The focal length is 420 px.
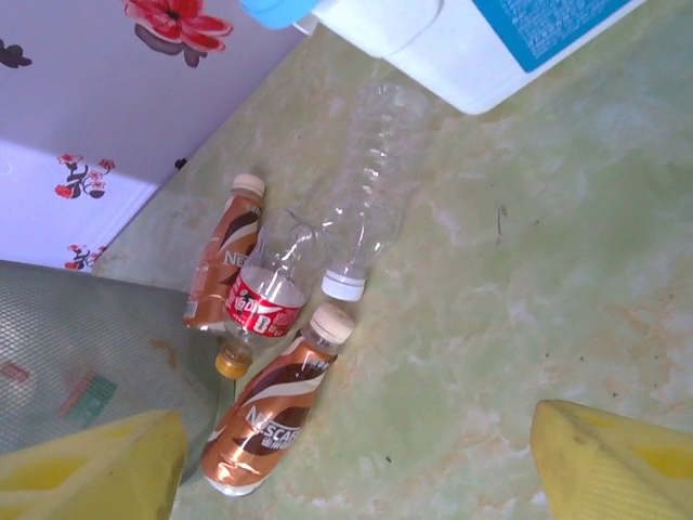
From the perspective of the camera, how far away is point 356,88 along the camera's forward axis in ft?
1.265

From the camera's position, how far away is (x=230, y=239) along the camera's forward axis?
0.405m

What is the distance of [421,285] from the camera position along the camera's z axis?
302 mm

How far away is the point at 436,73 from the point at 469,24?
0.033 m

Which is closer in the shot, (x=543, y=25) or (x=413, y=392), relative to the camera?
(x=543, y=25)

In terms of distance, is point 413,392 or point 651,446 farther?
point 413,392

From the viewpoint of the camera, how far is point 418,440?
28.2cm

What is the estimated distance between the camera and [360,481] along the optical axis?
307mm

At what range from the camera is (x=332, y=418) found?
0.335m

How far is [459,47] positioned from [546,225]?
11.3 cm

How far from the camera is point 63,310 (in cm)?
34.6

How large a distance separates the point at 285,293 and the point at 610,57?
266mm

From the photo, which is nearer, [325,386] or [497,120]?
[497,120]

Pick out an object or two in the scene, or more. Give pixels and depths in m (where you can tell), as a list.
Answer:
- red-labelled clear bottle (265,298)
- white cap (343,286): 0.317 m

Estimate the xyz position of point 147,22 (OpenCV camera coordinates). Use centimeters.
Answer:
(-20.8, -24.6, 42.9)

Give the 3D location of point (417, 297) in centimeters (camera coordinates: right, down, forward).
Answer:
(4.9, 2.6, 30.3)

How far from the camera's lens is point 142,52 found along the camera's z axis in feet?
1.501

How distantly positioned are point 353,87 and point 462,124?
0.131m
